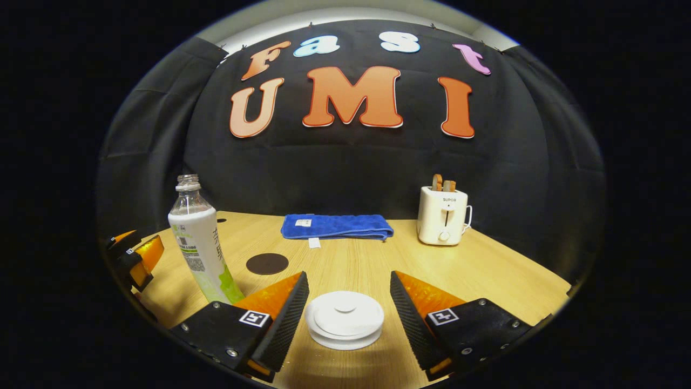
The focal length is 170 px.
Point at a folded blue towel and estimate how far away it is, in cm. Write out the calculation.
Position in the image: (336, 225)
Edges: (282, 226), (391, 227)
Apparent span = √((391 − 282)² + (227 − 226)²) = 109 px
Actual span ≈ 36.0 cm
Depth = focal length × actual span / apparent span = 170 × 36.0 / 109 = 56.1 cm
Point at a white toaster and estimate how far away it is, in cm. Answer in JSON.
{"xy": [442, 214], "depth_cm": 42.6}
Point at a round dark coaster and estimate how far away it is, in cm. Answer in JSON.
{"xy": [267, 263], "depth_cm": 33.6}
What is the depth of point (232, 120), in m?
0.633
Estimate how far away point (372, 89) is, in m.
0.566
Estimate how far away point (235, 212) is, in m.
0.734
